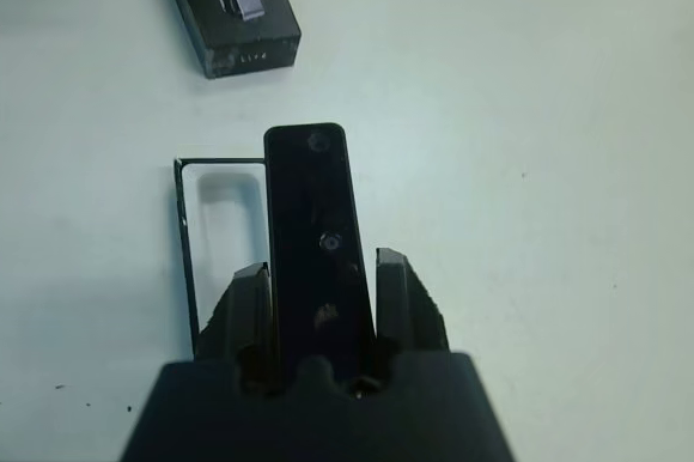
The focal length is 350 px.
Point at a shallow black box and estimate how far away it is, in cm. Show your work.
Pixel: (241, 22)
Opposite edges: (186, 25), (291, 9)
Size in the image = √((291 - 186)² + (25 - 9)²) = 106 px
Physical size ≈ 5.7 cm
Distance from the camera = focal length · physical size / size in the image = 350 · 5.7 / 106 = 18.8 cm
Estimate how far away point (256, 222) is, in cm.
19.6
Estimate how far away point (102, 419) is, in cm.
16.7
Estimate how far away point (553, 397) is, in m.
0.24
